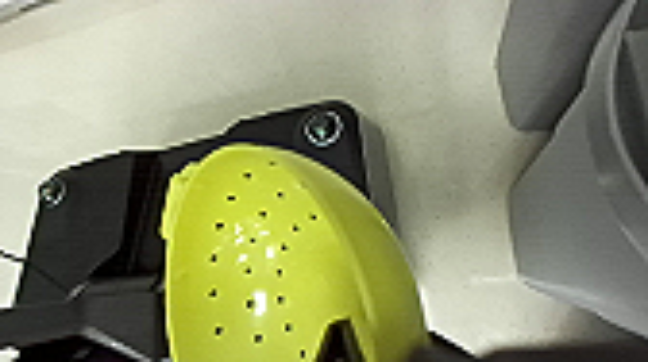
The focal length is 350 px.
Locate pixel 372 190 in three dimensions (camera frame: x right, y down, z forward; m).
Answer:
(0.067, 0.013, 0.476)

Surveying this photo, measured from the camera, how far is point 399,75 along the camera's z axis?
2.684ft

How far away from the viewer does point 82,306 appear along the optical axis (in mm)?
323

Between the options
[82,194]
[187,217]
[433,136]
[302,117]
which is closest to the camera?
[187,217]

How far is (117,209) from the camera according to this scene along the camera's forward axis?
0.596 m

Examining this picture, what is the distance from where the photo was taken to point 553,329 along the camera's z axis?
609 millimetres

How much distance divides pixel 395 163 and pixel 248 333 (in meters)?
0.616

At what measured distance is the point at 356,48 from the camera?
34.26 inches

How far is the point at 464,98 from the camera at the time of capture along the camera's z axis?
2.491 feet

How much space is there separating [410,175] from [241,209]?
0.598 meters

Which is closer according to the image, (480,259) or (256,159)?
(256,159)

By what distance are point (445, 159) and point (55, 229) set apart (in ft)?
2.498

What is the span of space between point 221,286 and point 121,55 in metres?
1.201

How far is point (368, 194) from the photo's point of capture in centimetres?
46.6

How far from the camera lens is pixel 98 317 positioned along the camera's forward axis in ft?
1.080

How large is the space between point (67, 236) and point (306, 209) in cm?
61.5

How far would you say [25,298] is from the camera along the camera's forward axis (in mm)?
595

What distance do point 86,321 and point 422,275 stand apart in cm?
56.2

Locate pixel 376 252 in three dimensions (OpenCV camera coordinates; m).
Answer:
(0.021, 0.029, 0.139)

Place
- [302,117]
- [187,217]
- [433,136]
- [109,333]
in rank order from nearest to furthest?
[187,217] < [109,333] < [302,117] < [433,136]

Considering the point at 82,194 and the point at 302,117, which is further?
the point at 82,194

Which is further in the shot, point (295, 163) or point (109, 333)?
point (109, 333)

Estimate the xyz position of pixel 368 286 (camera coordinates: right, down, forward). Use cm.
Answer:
(1.6, 3.9, 12.7)
